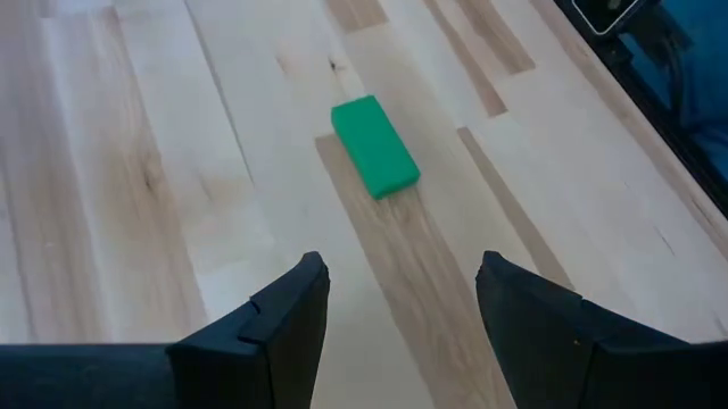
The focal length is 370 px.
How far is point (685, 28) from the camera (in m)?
0.24
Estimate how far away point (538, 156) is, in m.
0.24
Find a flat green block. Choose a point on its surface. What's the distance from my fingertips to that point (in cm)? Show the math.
Where the fingertips would meet: pixel (401, 272), depth ≈ 11.0 cm
Flat green block: pixel (375, 144), depth ≈ 21.6 cm
Ahead = object depth − fingertip depth = 21.6 − 11.0 = 10.6 cm
Right of the fingertips ≈ -0.5 cm
Down from the fingertips ≈ -5.6 cm
Distance = √(ahead² + right² + down²) = √(10.6² + (-0.5)² + (-5.6)²) = 12.0 cm
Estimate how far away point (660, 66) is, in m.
0.26
